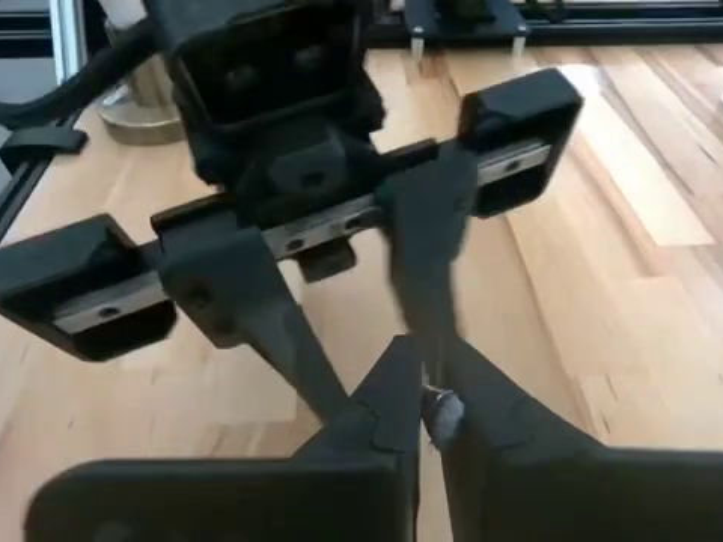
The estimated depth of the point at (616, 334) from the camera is 0.265 metres.
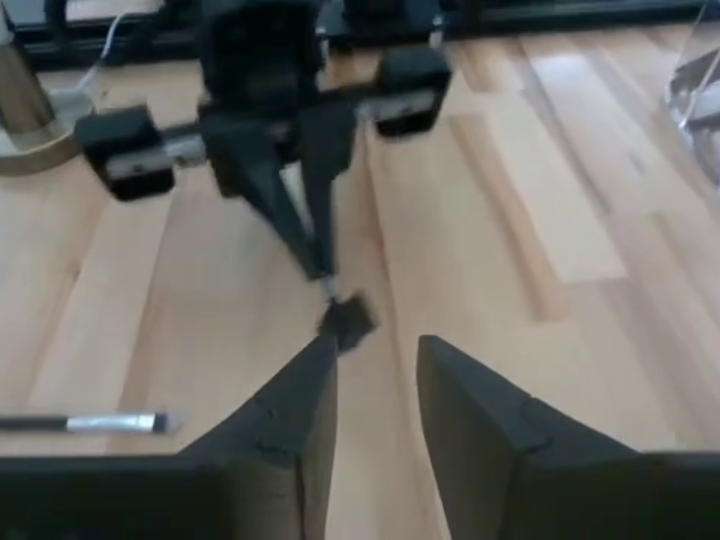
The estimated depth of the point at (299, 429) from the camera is 0.063 metres.
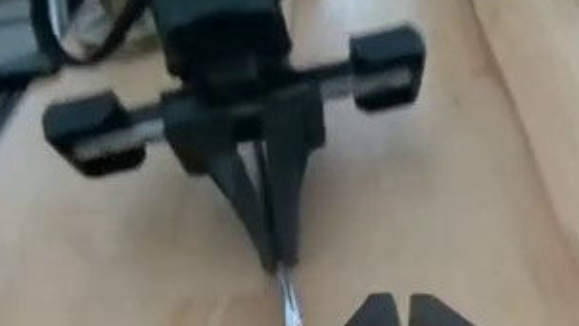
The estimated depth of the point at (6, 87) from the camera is 0.493 metres.
